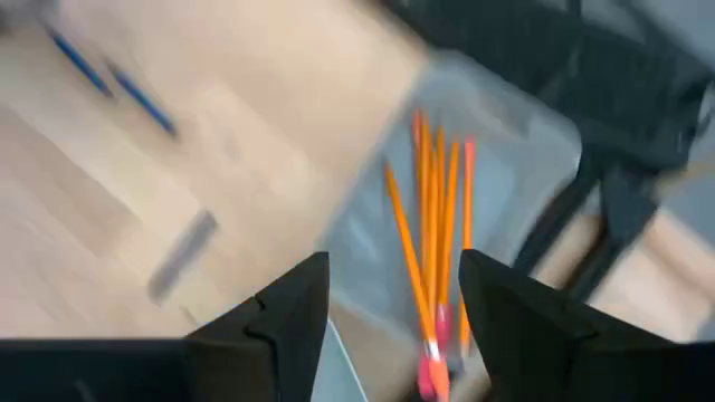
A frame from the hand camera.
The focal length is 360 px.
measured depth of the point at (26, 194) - 0.313 m
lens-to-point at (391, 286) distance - 0.323 m
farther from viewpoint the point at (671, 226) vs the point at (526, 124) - The point at (671, 226)
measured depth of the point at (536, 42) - 0.341 m
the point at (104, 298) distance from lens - 0.308 m
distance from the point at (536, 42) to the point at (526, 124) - 0.104 m
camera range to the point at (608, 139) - 0.331 m
